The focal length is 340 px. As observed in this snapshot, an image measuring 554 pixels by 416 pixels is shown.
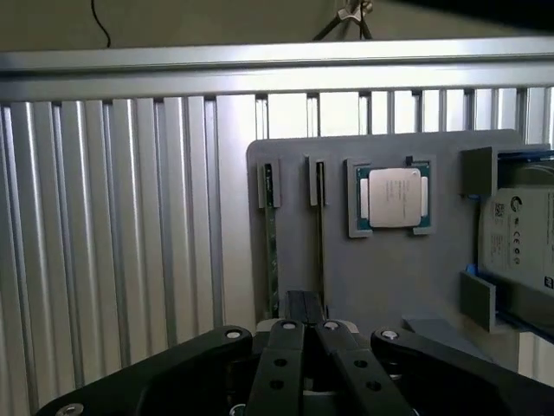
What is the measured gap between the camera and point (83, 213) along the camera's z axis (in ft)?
0.89

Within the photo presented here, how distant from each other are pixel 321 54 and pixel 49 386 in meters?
0.35

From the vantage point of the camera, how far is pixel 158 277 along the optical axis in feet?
0.90

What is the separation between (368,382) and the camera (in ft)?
0.26

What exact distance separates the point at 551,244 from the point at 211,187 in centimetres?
22.4

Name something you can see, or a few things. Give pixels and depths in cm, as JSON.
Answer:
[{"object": "grey holder", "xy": [389, 276], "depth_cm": 26.5}, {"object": "processor", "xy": [395, 198], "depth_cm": 24.5}]

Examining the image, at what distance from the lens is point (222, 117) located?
26.5 cm

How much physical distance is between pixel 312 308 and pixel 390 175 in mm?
139

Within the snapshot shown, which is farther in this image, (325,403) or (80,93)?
(80,93)

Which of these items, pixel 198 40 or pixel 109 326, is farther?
pixel 198 40

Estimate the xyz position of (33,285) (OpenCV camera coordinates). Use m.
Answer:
(-0.201, 0.061, 0.278)

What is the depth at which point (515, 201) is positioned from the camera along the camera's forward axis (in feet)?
0.70

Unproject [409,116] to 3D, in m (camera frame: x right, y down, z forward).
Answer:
(0.104, -0.074, 0.264)

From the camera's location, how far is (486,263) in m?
0.24

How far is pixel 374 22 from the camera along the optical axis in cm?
95.4

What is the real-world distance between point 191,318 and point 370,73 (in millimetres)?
241

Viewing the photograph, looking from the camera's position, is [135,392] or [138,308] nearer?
[135,392]

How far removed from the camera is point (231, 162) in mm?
267
